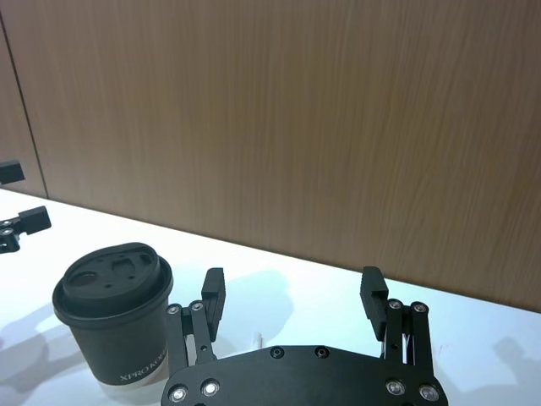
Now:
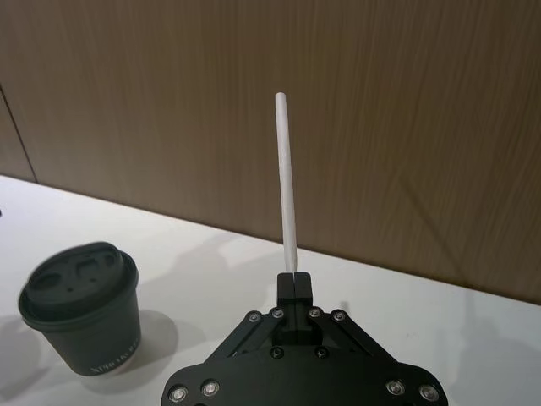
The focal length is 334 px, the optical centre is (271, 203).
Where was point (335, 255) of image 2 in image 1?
[356, 271]
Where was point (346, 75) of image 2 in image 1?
[375, 91]
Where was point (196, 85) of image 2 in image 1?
[225, 99]
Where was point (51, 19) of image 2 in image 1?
[86, 36]
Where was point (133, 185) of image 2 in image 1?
[149, 199]
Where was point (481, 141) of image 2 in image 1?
[507, 154]
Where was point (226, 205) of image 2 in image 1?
[246, 219]
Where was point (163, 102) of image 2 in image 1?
[190, 116]
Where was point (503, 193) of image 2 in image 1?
[529, 206]
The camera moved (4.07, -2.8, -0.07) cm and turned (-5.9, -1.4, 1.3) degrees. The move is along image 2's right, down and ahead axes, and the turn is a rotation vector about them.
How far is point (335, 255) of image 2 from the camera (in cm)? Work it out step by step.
Match in image 1: (356, 271)
Lens distortion: small
With the camera's turn undone = (356, 271) rotated by (5.9, 1.4, -1.3) degrees = (365, 234)
Shift in x = 365 - 335 = 30 px
Pixels from centre = 365 - 271 = 94 px
Depth = (focal length * move right - pixels from centre * move ahead) / shift = (334 * 4.07 - 94 * (-0.07)) / 30 = (1359.38 - (-6.58)) / 30 = 1365.96 / 30 = 45.5 cm
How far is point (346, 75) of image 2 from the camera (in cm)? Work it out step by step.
Match in image 1: (375, 91)
Lens distortion: small
With the camera's turn undone = (375, 91) rotated by (5.9, 1.4, -1.3) degrees = (386, 48)
Shift in x = 386 - 346 = 40 px
Pixels from centre = 386 - 271 = 115 px
Depth = (focal length * move right - pixels from centre * move ahead) / shift = (334 * 4.07 - 115 * (-0.07)) / 40 = (1359.38 - (-8.05)) / 40 = 1367.43 / 40 = 34.2 cm
